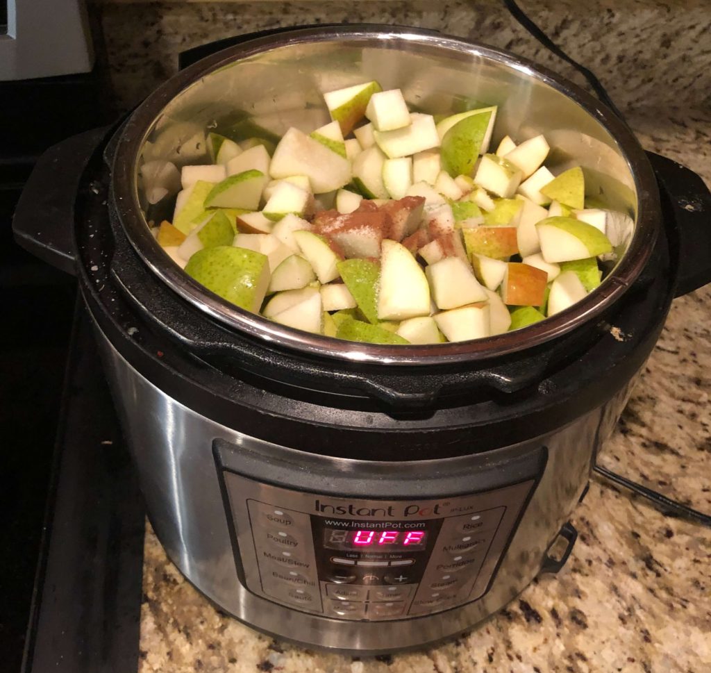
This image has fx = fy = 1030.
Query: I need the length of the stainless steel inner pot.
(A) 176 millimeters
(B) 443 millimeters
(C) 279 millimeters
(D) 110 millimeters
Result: (C)
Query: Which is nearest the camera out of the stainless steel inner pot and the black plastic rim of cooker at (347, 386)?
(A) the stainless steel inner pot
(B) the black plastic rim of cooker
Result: (B)
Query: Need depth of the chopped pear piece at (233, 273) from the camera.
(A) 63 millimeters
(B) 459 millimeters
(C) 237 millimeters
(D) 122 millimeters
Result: (B)
